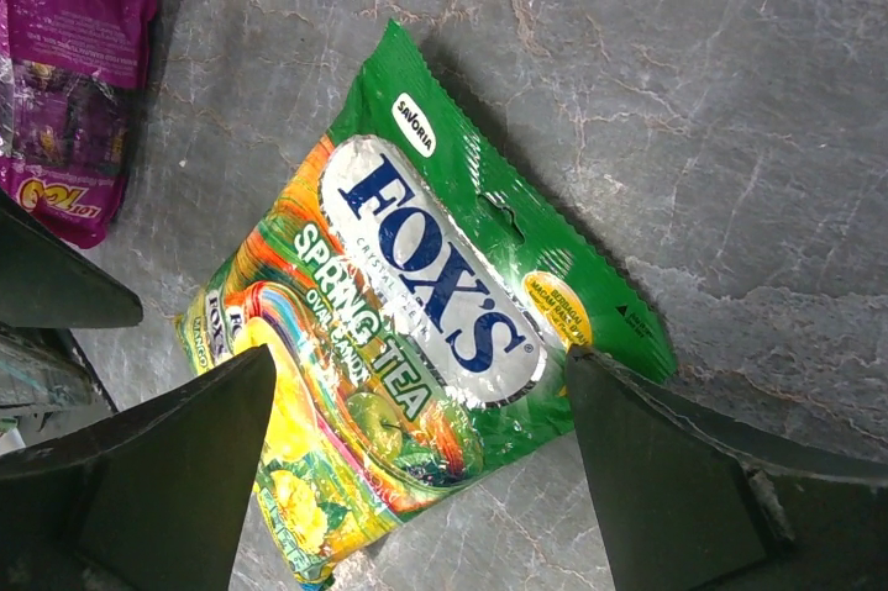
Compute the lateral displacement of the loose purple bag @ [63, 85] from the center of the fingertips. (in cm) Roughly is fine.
It comes to 17 centimeters left.
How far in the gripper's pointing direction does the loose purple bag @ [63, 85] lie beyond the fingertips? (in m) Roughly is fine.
Estimated 0.16 meters.
